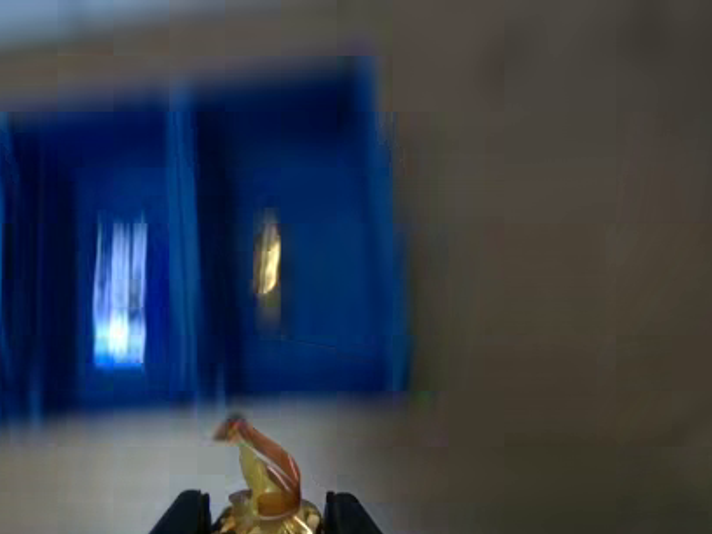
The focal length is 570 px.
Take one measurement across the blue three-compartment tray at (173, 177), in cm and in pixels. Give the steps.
Actual span ≈ 16.4 cm
Edges: (82, 102), (108, 407)
Span in the image = √((108 - 82)² + (407 - 102)²) = 306 px
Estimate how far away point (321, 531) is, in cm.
8.5
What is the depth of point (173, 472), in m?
0.324
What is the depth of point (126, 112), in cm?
29.6
